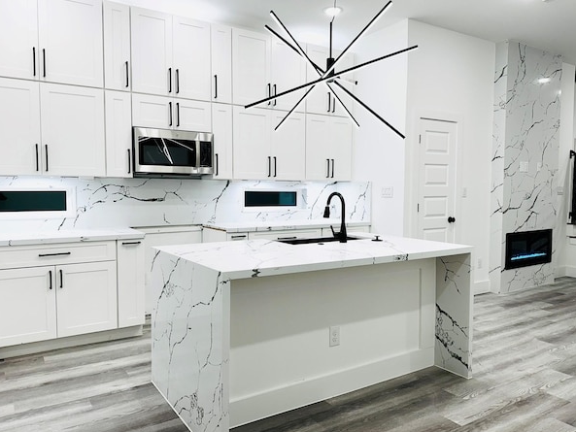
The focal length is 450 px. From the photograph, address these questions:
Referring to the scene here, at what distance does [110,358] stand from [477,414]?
8.21 feet

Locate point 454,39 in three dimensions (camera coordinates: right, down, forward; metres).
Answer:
(1.86, -1.98, 5.07)

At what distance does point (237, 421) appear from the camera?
7.81 feet

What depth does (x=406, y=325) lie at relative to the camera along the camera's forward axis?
305 cm

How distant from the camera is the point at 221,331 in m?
2.03

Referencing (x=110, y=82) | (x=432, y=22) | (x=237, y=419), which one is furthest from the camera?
(x=432, y=22)

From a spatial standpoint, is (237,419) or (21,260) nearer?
(237,419)

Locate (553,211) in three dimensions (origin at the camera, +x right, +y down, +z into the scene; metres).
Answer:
(3.57, -0.07, 6.09)

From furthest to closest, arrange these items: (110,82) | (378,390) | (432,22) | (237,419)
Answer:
(432,22), (110,82), (378,390), (237,419)

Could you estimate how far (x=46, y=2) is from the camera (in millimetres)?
3573

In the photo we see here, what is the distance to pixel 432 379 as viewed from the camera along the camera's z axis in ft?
9.78

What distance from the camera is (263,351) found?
96.5 inches

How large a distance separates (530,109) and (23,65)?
5.54 metres

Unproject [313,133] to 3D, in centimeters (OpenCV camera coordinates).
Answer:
(28, -93, 508)

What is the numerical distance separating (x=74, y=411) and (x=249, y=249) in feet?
4.38

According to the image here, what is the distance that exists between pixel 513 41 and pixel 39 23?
16.5ft

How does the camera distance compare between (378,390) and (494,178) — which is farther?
(494,178)

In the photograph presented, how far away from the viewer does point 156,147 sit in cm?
406

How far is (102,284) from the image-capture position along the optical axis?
360 centimetres

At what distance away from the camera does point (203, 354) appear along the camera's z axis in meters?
2.23

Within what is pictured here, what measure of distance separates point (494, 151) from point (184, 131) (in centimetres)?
372

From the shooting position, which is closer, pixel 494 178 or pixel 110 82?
pixel 110 82

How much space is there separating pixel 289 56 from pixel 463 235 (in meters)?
2.86
